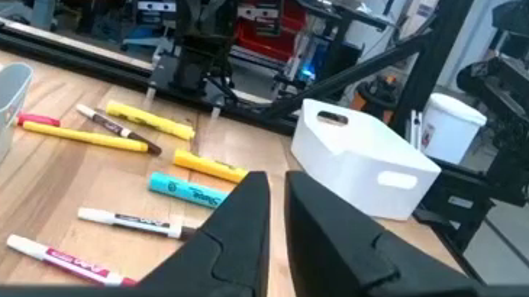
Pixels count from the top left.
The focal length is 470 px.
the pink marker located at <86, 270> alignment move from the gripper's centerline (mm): left 121 and down 168
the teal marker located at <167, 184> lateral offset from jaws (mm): left 84
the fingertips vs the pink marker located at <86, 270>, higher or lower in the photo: higher
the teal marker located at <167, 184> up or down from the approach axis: down
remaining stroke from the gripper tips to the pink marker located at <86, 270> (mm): 186
